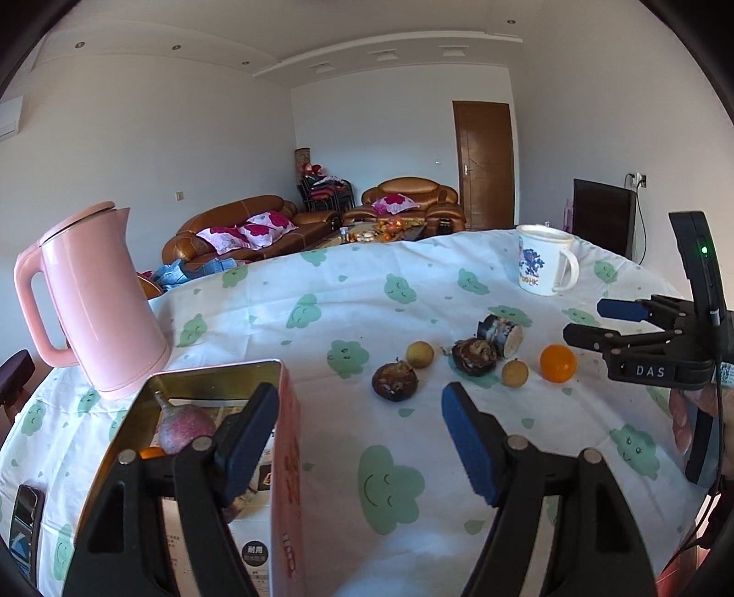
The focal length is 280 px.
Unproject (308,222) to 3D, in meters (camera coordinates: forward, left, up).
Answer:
(3.319, 0.624, 1.136)

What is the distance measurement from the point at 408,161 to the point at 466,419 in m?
4.390

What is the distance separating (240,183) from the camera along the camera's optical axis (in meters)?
3.021

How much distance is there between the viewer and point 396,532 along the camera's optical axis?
129mm

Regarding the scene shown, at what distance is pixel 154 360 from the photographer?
288 millimetres

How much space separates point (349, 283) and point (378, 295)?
0.162ft

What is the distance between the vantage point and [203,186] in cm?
249.2

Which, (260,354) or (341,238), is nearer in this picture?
(260,354)

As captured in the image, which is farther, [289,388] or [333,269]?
[333,269]

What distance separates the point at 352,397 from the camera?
0.241 meters

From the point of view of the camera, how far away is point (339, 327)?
351 millimetres

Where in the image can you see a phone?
(25, 519)

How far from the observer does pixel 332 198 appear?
3.743 meters

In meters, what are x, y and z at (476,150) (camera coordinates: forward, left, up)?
(3.388, -1.738, 2.428)

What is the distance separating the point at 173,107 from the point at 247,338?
10.401 ft

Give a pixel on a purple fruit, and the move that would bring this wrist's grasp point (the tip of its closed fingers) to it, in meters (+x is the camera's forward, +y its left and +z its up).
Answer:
(186, 427), offset (0.031, 0.124, -0.046)

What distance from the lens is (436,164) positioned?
3645 mm

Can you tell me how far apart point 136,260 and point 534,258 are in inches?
107.41

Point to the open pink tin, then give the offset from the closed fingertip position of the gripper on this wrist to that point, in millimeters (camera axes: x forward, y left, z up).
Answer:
(284, 459), offset (22, 46, -54)

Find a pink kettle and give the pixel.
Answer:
(91,298)

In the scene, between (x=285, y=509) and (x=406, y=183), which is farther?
(x=406, y=183)
